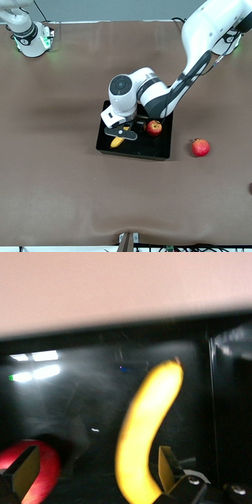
the banana at pixel (144, 431) along-axis offset from the jaw tips: 58 millimeters
sideways offset of the banana at pixel (144, 431) from fingertips: right 46 millimeters
